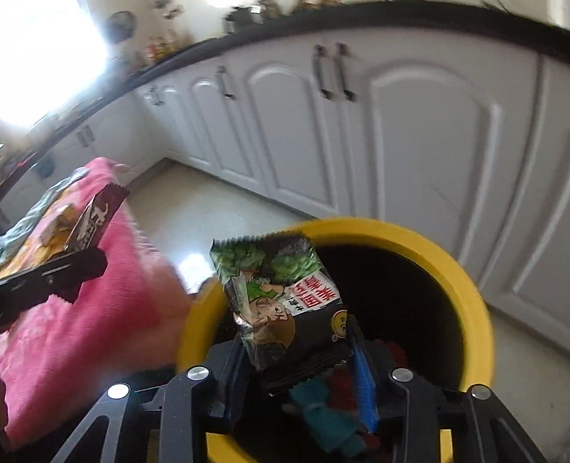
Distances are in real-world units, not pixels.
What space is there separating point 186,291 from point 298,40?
1.795 ft

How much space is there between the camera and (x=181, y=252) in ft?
3.797

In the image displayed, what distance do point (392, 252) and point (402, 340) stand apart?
14.3 centimetres

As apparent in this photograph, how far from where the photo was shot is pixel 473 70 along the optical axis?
0.287 m

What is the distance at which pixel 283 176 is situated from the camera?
91.0cm

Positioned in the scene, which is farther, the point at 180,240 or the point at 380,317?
the point at 180,240

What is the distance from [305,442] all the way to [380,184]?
0.554 meters

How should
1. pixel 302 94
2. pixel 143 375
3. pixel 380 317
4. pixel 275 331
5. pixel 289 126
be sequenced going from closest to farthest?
pixel 275 331
pixel 143 375
pixel 380 317
pixel 302 94
pixel 289 126

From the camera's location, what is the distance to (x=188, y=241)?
3.923 feet

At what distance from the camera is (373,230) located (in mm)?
272

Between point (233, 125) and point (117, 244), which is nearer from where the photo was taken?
point (117, 244)

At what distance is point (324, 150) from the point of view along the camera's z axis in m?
0.682

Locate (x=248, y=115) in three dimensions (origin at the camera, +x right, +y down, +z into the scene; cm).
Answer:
(-11.8, -37.5, 81.4)

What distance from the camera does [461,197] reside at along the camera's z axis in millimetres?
459

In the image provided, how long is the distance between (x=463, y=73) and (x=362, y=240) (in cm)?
33.0

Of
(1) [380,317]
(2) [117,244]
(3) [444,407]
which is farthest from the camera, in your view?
(1) [380,317]

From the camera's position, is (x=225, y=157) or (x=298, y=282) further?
(x=225, y=157)

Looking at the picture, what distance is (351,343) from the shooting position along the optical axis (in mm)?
100

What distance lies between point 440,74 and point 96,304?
0.568 metres

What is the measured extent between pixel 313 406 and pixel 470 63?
54.9 cm

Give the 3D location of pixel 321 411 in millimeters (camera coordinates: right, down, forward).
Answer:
(45, 226, 287)

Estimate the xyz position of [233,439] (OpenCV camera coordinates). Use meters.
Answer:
(-0.045, 0.165, 0.167)

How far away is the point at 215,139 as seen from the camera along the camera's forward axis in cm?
109.8
